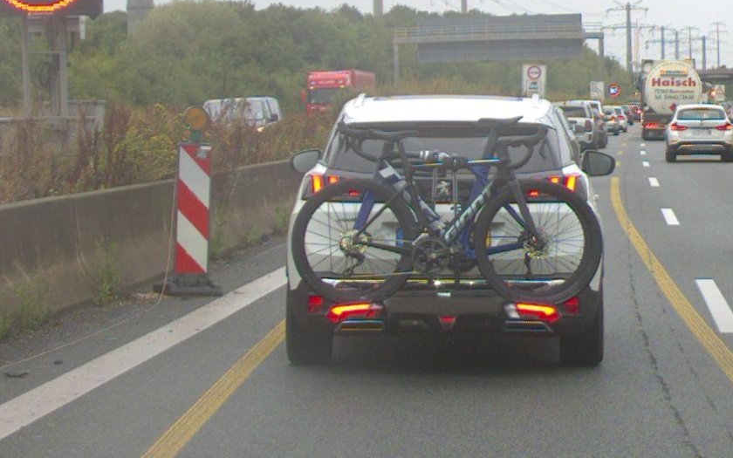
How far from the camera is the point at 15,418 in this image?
568 inches

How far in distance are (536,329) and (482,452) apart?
269cm

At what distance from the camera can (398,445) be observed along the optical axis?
13.3 meters

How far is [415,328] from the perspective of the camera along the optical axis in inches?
611

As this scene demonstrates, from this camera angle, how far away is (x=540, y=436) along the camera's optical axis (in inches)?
537

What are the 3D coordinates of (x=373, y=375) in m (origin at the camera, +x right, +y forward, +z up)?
(0.04, 16.22, -0.79)

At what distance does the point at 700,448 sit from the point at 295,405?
2.72m

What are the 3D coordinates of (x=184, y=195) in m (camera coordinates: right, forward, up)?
(-1.60, 26.40, 0.29)

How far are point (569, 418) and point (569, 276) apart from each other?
6.47ft

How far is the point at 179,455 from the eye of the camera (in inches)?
511

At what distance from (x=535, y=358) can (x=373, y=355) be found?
33.0 inches

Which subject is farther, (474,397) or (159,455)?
(474,397)

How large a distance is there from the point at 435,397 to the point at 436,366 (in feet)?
0.51

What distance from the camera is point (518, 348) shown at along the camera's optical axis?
15.7 metres

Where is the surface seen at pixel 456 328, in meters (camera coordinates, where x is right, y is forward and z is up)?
(0.47, 15.67, -0.52)

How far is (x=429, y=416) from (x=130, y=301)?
26.5 ft

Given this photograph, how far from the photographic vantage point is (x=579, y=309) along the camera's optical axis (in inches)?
619

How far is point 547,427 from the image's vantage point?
13998 millimetres

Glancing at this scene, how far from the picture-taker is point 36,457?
12790 mm
